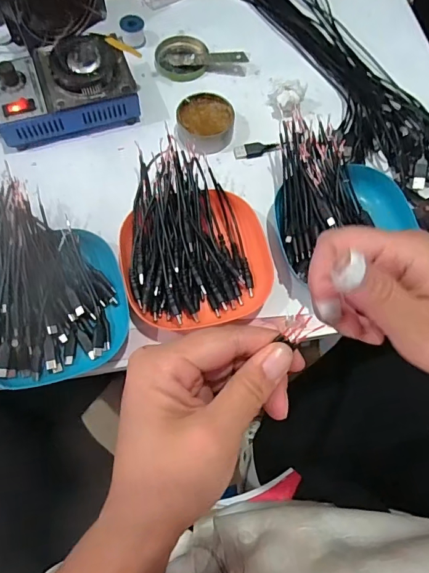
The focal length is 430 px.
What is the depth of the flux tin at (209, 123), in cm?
48.3
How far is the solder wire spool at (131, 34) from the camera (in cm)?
53.7
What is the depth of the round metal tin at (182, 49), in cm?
54.1
